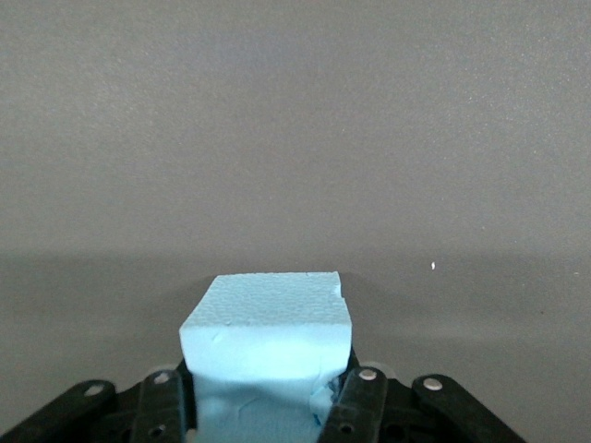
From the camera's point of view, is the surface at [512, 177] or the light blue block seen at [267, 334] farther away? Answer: It would be the surface at [512, 177].
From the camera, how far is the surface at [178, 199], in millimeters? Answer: 172mm, roughly.
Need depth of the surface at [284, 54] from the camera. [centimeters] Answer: It's about 16.4cm away.
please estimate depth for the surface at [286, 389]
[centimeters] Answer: Depth: 11.9cm.
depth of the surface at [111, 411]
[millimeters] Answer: About 105mm.
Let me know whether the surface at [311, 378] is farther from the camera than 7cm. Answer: Yes
